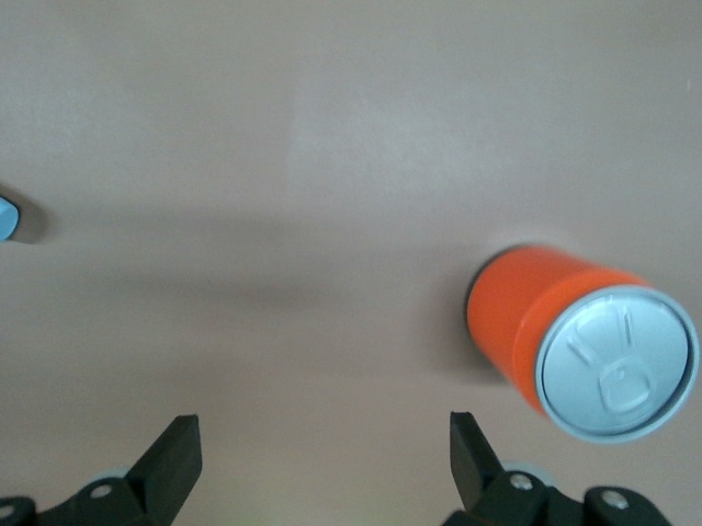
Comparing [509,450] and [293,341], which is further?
[509,450]

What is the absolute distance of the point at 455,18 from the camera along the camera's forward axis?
1.744 feet

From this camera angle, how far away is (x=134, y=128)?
546mm

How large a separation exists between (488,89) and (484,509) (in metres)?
0.56

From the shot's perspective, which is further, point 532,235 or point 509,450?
point 509,450

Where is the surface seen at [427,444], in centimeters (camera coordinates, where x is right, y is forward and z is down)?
(11.4, 65.8, 28.0)

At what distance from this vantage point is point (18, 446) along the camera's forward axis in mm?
639

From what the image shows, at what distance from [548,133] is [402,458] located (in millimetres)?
525

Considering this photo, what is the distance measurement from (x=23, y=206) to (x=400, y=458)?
64.9 cm

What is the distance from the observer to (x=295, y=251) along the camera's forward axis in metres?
0.59

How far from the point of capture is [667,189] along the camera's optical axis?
58.4 cm

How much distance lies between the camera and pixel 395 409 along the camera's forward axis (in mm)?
644

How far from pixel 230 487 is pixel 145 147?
0.52 meters

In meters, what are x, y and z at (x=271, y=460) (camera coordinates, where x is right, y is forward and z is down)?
(-0.128, 0.657, 0.305)

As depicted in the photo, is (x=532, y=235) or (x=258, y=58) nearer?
(x=258, y=58)

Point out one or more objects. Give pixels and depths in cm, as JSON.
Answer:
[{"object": "grey lid", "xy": [622, 365], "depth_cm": 41.1}]

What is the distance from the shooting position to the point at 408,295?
0.61m

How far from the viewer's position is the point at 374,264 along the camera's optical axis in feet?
1.95
